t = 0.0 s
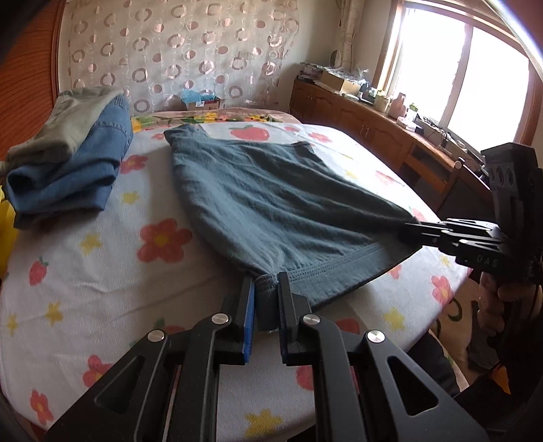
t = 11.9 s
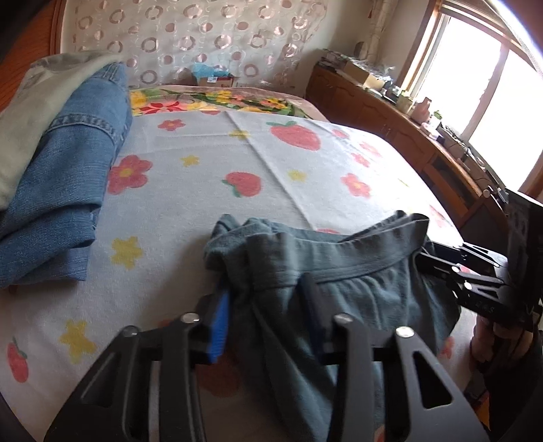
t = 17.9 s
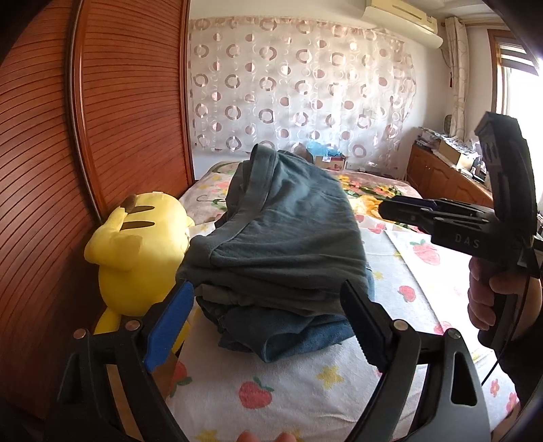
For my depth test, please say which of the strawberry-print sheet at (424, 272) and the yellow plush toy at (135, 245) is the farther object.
Farther: the yellow plush toy
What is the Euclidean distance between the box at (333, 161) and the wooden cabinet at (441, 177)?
Straight line: 1.092 m.
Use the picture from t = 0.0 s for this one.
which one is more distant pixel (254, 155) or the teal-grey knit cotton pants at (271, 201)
Pixel (254, 155) sits farther back.
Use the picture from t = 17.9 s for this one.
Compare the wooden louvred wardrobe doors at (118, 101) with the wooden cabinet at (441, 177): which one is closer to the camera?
The wooden louvred wardrobe doors is nearer.
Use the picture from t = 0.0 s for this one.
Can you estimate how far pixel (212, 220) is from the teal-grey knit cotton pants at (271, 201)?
I get 0.067 m.
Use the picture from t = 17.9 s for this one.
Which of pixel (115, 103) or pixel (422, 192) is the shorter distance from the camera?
The nearer one is pixel (115, 103).
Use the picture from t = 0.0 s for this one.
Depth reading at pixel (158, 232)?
0.184 m.
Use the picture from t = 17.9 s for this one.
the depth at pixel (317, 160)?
Its depth is about 1.787 m.
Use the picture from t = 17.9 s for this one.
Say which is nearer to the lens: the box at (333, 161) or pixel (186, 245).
Pixel (186, 245) is in front.
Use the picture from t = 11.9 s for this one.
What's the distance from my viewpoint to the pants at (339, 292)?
0.136 m or so.
